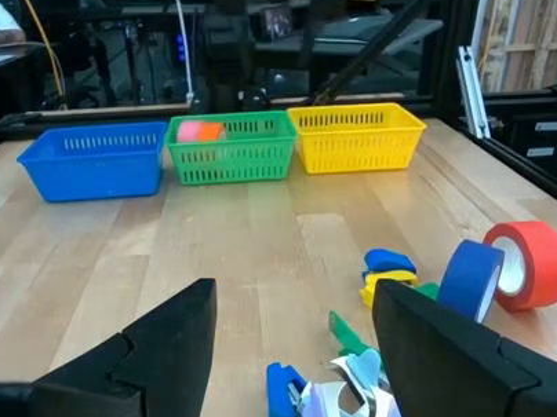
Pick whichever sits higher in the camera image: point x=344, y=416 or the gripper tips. the gripper tips
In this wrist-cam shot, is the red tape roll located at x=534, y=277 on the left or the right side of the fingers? right
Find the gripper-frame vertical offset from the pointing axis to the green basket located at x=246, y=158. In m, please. 0.052 down
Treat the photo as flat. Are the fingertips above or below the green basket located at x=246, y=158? below
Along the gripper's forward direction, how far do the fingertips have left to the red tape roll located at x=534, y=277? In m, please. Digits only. 0.166
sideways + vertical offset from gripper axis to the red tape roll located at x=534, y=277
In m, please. 0.175 right, 0.079 down
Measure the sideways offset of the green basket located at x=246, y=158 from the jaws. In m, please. 0.018 left
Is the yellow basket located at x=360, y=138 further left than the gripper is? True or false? false
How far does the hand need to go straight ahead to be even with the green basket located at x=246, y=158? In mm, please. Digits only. 404
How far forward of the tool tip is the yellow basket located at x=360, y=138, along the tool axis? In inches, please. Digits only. 16.7
